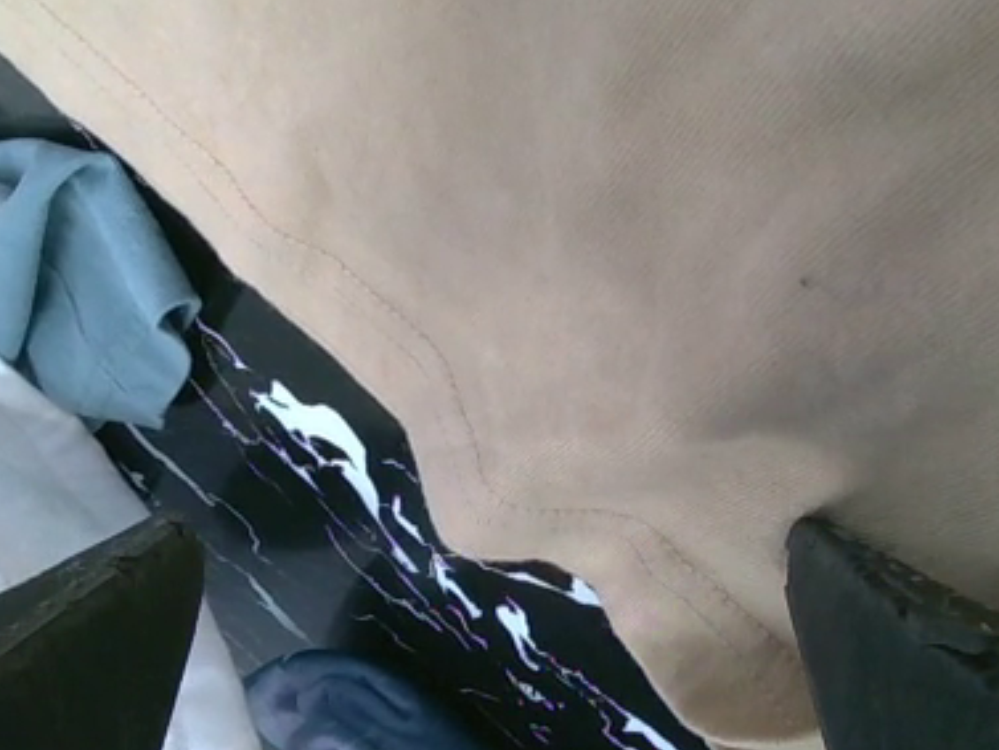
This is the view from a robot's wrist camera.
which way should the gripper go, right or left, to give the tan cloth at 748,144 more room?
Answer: Left
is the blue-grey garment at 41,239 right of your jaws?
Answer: No
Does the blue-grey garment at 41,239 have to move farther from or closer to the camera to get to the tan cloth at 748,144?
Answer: Closer
